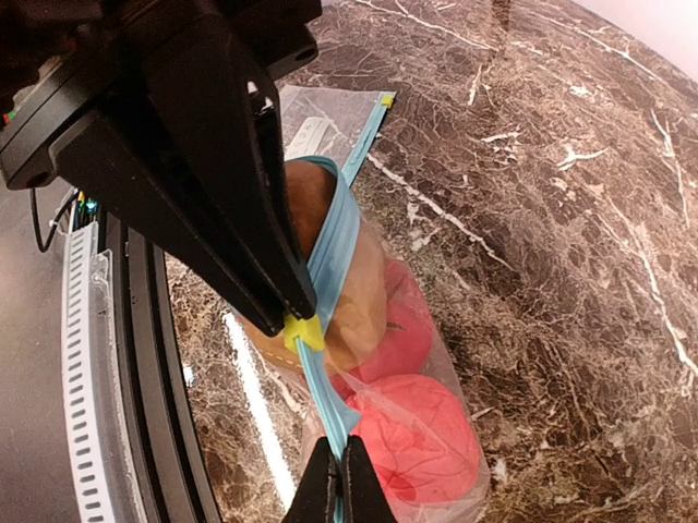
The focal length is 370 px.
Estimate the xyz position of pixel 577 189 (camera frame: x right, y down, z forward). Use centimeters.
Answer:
(19.8, -6.1, 26.3)

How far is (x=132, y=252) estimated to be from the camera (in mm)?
312

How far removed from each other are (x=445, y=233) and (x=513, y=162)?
3.85 inches

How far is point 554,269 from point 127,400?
32.8 centimetres

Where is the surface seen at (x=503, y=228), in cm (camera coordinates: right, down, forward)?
(12.2, -2.5, 25.8)

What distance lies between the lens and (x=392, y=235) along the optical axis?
0.271 metres

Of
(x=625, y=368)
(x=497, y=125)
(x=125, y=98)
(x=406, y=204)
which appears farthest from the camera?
(x=497, y=125)

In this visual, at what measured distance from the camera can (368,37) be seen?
435 mm

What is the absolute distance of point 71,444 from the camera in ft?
0.732

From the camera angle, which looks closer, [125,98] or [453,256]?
[125,98]

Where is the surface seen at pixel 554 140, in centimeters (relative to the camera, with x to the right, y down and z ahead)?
(19.9, -11.3, 29.3)

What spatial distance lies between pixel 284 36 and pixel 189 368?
224 millimetres

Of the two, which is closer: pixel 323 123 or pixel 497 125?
pixel 497 125

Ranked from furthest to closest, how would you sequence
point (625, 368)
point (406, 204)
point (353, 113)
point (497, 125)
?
point (353, 113) → point (497, 125) → point (406, 204) → point (625, 368)

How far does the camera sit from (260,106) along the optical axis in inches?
3.90

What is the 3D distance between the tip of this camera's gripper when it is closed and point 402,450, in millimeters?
35

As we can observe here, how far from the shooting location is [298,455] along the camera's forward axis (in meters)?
0.204

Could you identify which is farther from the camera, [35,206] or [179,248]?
[35,206]

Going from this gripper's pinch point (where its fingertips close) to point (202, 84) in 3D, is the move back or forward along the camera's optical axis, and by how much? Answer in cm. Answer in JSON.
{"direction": "back", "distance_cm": 2.7}

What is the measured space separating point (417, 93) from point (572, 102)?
169mm

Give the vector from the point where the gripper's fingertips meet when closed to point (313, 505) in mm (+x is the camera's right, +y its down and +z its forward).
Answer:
(-5, -5, -32)

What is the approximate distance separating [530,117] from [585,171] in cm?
8.0

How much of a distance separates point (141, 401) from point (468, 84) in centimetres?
42.3

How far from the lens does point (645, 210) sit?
240 mm

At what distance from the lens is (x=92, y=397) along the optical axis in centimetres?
24.2

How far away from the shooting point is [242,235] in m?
0.087

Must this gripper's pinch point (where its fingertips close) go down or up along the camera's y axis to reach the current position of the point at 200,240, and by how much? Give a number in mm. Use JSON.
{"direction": "up", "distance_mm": 57}
